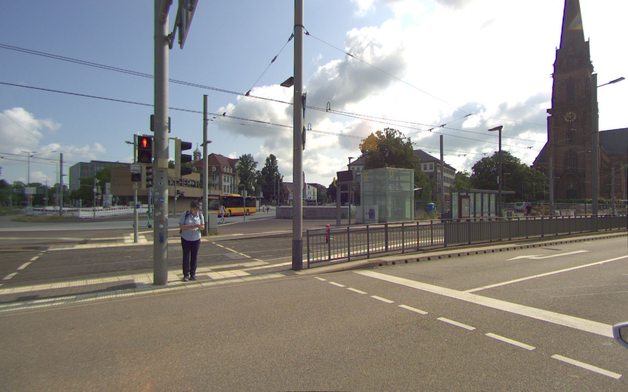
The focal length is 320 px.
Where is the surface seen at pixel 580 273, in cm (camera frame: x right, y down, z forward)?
(612, 168, 745)

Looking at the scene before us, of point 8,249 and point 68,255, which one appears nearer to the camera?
point 68,255

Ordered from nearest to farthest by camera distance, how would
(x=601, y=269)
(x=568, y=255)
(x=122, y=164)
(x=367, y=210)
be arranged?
(x=601, y=269) < (x=568, y=255) < (x=367, y=210) < (x=122, y=164)

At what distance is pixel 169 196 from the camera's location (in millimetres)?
58694

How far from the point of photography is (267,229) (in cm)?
1899

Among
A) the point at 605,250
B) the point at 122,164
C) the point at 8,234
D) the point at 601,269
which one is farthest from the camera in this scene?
the point at 122,164

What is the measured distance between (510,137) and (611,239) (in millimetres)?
7491

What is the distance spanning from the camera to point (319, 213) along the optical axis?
3666 cm

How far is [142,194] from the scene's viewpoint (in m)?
59.1

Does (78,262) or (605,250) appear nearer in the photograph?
(78,262)

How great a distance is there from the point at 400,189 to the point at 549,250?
47.6 feet

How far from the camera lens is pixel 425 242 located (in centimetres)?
1094

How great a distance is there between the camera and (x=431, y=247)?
11027mm

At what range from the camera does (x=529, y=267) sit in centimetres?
818

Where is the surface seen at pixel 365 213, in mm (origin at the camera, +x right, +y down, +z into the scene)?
(4024, 1218, 26598)

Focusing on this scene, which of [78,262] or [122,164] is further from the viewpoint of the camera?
[122,164]

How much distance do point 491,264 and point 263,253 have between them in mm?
7024

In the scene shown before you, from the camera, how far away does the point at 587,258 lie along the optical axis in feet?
31.7

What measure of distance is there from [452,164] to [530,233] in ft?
46.1

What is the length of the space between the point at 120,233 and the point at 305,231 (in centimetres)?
940

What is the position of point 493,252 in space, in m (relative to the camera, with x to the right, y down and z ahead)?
(6.13, 1.80, 11.18)

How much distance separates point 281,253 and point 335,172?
3895 millimetres

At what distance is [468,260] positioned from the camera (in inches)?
370
